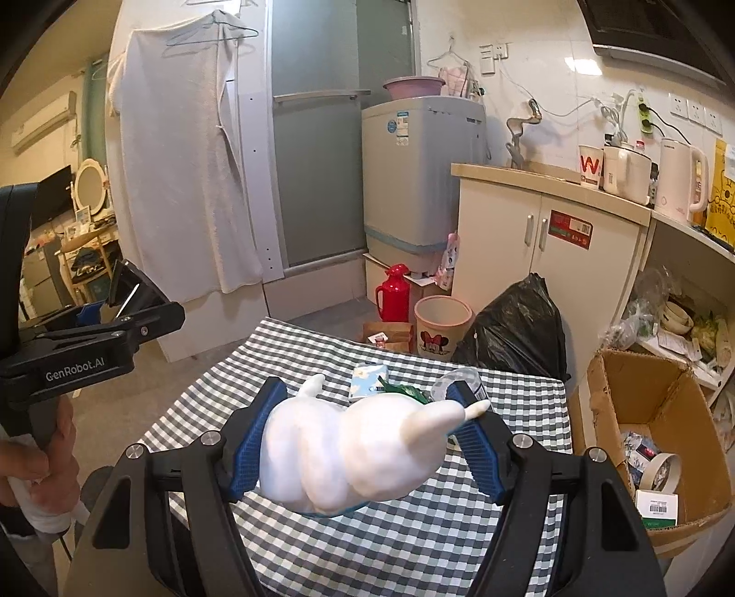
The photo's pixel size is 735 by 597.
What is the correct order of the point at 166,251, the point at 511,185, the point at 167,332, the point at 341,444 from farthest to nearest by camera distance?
the point at 166,251, the point at 511,185, the point at 167,332, the point at 341,444

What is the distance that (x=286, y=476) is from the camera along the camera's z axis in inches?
2.91

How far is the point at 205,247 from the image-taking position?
3.485ft

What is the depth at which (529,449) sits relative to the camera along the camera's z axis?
0.066m

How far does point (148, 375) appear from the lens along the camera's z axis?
3.649 ft

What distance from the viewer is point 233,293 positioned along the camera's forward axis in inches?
49.26

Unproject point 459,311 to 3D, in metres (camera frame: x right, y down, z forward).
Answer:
(0.383, 0.013, 1.146)

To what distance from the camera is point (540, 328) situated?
0.726 m

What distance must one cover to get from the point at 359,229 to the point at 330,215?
0.604 ft

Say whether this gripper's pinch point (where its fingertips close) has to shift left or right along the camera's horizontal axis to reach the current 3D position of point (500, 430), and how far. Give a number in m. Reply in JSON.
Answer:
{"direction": "right", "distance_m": 0.042}

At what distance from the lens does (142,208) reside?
0.816m

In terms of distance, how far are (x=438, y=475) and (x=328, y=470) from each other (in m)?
0.271

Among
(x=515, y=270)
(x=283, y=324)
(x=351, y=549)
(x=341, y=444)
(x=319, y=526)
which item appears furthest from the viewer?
(x=515, y=270)

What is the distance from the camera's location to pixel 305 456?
0.247 ft

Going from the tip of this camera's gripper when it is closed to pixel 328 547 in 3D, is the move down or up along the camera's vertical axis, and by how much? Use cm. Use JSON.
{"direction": "down", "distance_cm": 20.3}

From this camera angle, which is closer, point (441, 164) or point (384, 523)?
point (384, 523)

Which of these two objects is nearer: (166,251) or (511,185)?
(511,185)

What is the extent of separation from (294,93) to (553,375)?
1.532 meters

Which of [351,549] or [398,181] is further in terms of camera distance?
[398,181]

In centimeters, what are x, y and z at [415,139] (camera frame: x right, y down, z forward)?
(18.4, -64.7, 93.9)

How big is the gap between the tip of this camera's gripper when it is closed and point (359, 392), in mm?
257

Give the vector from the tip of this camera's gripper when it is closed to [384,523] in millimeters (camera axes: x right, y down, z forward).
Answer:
(16, 187, 103)

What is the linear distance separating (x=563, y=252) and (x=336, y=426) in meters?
0.888

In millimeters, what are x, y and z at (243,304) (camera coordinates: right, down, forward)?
(-611, -19, 1310)

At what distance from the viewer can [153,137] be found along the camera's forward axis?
72.0 centimetres

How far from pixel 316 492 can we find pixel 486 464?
0.169 ft

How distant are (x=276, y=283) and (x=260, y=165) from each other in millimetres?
593
